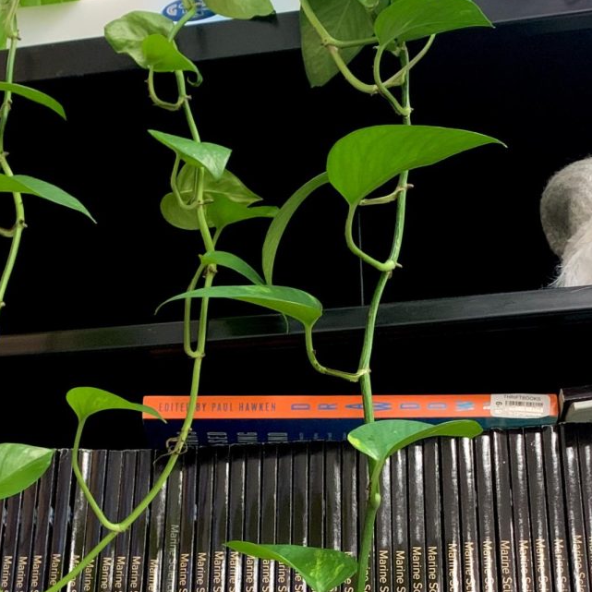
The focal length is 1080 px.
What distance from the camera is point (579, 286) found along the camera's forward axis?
75cm

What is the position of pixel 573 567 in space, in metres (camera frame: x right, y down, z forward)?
(0.18, 0.18, 0.71)

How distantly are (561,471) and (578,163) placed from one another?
0.26 m

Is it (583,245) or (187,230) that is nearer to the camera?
(583,245)

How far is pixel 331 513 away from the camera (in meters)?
0.75

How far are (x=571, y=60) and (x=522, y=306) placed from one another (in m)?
0.22

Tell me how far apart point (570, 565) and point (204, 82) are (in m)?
0.44

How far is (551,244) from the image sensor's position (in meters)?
0.89

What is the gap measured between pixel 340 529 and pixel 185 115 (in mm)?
345

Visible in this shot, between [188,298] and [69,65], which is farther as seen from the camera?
[69,65]

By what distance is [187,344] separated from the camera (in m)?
0.72

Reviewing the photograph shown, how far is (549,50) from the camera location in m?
0.82

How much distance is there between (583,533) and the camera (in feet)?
2.37

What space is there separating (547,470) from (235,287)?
0.26 meters

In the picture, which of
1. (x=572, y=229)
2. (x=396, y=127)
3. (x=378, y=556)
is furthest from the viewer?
(x=572, y=229)

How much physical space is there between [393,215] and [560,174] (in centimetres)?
16

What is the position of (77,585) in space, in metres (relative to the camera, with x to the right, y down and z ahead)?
(-0.15, 0.20, 0.73)

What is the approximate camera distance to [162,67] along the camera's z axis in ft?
2.48

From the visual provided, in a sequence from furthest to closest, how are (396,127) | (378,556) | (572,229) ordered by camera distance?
(572,229) → (378,556) → (396,127)

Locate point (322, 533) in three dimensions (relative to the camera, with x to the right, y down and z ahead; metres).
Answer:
(0.02, 0.16, 0.75)

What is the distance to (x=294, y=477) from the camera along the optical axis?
0.77 meters

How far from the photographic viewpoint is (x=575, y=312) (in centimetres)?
73
